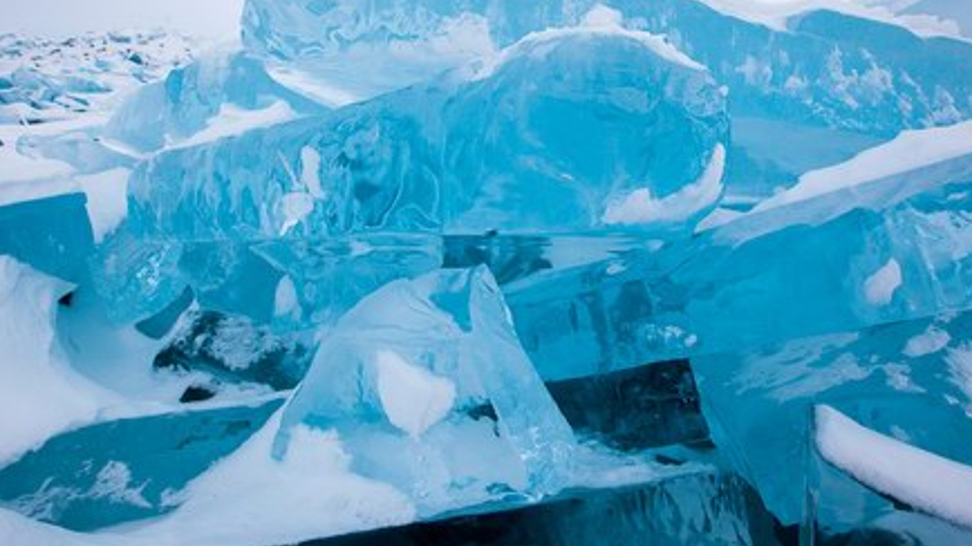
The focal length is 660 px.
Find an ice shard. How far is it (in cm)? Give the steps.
Location: (435, 394)
Edges: (323, 343), (569, 459)
Span in pixels = √((569 - 323)² + (459 - 343)²) = 272 px
True span ≈ 45.6 cm
Distance = focal length × true span / span in pixels = 660 × 45.6 / 272 = 110.6 cm
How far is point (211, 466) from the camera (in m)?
1.24
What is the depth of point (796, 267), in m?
1.20
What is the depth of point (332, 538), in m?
1.04
